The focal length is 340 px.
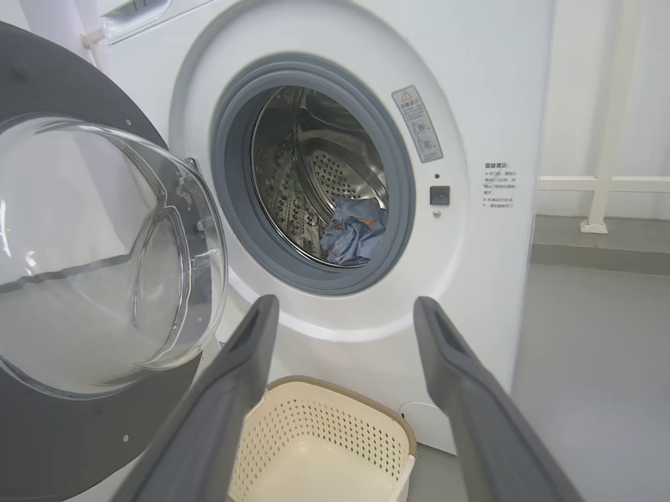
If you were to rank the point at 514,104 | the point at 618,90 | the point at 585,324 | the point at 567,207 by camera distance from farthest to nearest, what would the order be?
the point at 567,207 → the point at 618,90 → the point at 585,324 → the point at 514,104

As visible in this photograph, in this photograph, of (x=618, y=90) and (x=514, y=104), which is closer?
(x=514, y=104)

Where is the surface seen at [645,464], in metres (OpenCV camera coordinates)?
(0.505, 0.344, 0.505)

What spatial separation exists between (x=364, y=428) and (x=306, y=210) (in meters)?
0.523

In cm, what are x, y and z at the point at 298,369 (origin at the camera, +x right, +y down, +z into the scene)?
(-7.2, 23.0, 64.8)

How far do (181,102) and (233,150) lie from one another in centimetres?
9.8

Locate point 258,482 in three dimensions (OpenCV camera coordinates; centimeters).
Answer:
(-13.5, 40.8, 56.6)

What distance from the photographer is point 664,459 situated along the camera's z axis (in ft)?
1.656

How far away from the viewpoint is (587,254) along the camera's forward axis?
104.1cm

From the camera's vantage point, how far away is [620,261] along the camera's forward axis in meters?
0.999

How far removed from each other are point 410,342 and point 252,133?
1.346 feet

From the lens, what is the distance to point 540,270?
1.081 meters

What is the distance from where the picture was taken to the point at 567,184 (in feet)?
3.728

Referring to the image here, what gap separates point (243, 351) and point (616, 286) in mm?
1198

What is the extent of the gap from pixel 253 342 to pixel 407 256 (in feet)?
1.256

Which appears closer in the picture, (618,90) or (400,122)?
(400,122)

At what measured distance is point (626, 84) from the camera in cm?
99.2

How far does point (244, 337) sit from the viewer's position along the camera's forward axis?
0.090 meters

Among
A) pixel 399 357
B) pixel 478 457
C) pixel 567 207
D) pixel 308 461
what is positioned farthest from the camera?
pixel 567 207

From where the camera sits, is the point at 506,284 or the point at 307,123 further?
the point at 307,123

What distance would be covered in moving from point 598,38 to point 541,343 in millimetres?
910

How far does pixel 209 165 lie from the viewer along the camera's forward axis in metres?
0.556

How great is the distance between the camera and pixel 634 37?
94.8cm
